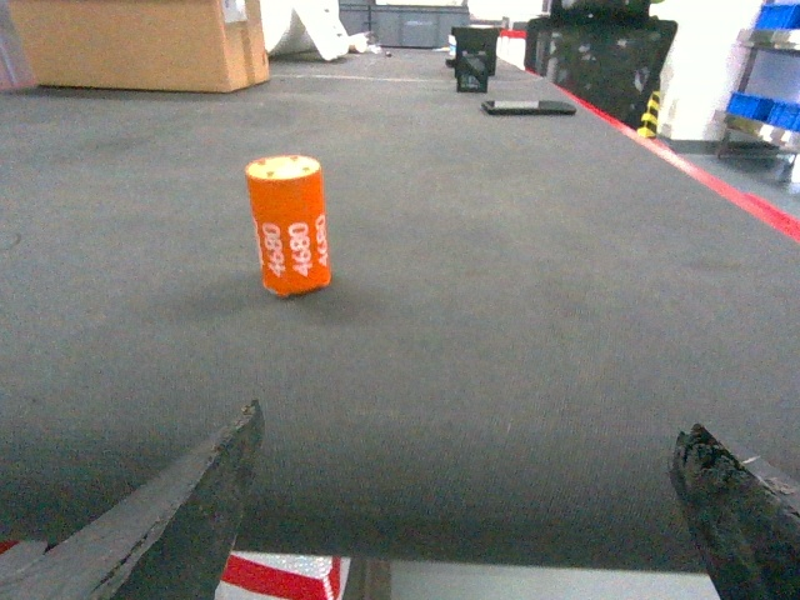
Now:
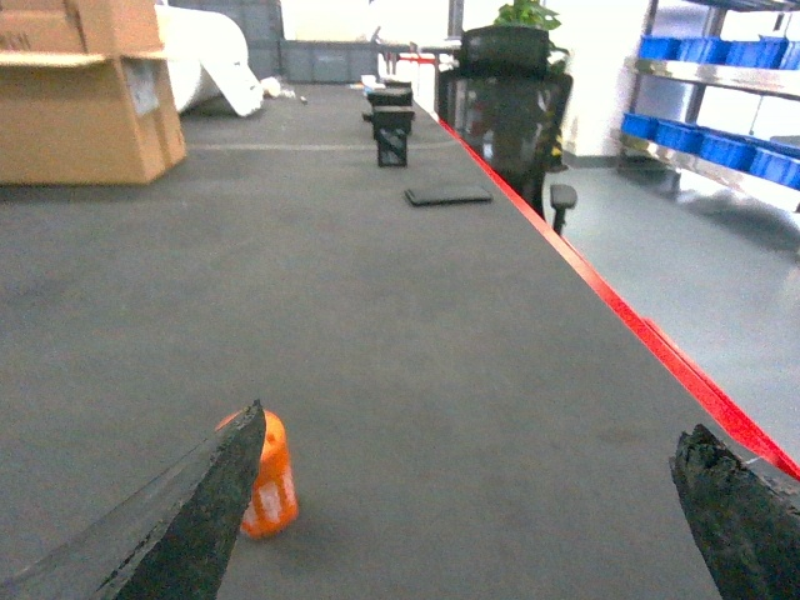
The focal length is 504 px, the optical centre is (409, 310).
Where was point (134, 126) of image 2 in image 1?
[221, 31]
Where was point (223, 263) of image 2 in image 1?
[290, 137]
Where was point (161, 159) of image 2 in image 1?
[245, 72]
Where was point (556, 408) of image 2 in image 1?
[633, 241]
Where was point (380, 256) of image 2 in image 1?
[450, 141]
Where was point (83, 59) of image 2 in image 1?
out of view
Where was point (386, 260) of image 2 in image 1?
[456, 143]
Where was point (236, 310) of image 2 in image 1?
hidden
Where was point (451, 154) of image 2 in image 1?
[536, 86]
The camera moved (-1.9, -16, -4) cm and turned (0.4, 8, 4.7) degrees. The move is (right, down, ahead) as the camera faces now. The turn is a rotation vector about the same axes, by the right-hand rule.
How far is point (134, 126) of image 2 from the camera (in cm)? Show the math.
In image 1: (221, 31)
Lens distortion: small
Corrected for the turn = (221, 31) rotated by (-0.4, -8, -4.7) degrees = (113, 37)
Disparity in y = 37 − 126 = -89 px
Pixels from centre = 37 − 310 = -273 px
Depth = (focal length × move down − pixels from centre × move ahead) ÷ disparity = (504 × (-16) − (-273) × (-4)) ÷ (-89) = (-8064 − 1092) ÷ (-89) = -9156 ÷ (-89) = 102.9 cm
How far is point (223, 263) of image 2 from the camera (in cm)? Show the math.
In image 1: (290, 137)
Lens distortion: small
Corrected for the turn = (290, 137) rotated by (-0.4, -8, -4.7) degrees = (199, 147)
Disparity in y = 147 − 263 = -116 px
Pixels from centre = 147 − 310 = -163 px
Depth = (focal length × move down − pixels from centre × move ahead) ÷ disparity = (504 × (-16) − (-163) × (-4)) ÷ (-116) = (-8064 − 652) ÷ (-116) = -8716 ÷ (-116) = 75.1 cm
